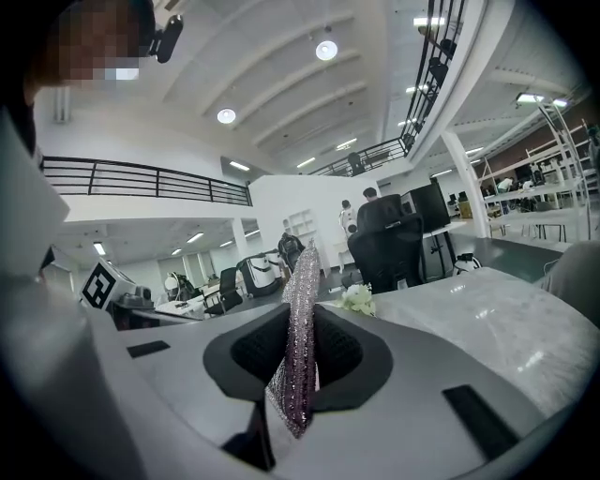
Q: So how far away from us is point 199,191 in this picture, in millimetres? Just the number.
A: 3257
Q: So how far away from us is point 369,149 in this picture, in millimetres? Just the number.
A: 4365
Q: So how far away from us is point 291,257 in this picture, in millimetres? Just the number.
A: 3047
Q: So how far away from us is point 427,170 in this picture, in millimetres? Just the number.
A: 3669
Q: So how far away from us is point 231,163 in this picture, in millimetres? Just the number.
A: 4645
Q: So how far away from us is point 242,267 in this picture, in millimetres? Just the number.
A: 3664
